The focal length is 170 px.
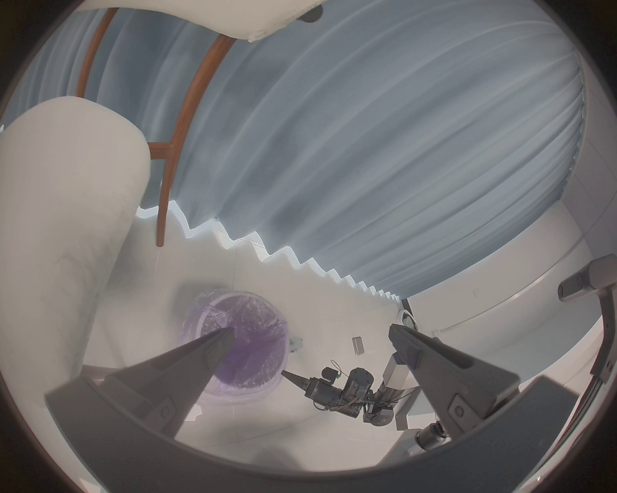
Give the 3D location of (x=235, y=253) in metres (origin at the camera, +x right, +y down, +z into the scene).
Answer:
(-0.336, 0.031, 0.732)

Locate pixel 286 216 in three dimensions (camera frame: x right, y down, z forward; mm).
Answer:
(-100, -139, 755)

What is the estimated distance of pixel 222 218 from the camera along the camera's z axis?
696mm

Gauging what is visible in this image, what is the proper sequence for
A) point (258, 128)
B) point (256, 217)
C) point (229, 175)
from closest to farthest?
point (258, 128), point (229, 175), point (256, 217)

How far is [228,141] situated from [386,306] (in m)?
1.848

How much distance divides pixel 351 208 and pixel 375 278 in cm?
82.4

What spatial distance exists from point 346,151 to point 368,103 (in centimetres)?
19.1

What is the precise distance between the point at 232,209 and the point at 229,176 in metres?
0.188

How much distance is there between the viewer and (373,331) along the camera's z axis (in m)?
1.189

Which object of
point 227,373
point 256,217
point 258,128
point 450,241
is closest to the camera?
point 227,373

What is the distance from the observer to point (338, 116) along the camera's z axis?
1.237 feet

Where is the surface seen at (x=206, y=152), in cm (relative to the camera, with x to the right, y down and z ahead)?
(-32.4, -30.1, 44.0)

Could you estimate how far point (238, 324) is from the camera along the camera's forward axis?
1.310ft

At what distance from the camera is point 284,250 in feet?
3.207

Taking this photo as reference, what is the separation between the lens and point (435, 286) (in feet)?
5.838

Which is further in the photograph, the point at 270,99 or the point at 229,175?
the point at 229,175

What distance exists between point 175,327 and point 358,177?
2.583ft

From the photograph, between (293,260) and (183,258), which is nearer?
(183,258)

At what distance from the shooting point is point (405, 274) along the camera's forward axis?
4.294ft

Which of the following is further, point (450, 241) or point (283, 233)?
point (450, 241)

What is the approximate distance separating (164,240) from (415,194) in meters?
1.018

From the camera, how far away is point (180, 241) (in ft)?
1.798

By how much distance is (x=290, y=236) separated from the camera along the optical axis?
785 millimetres
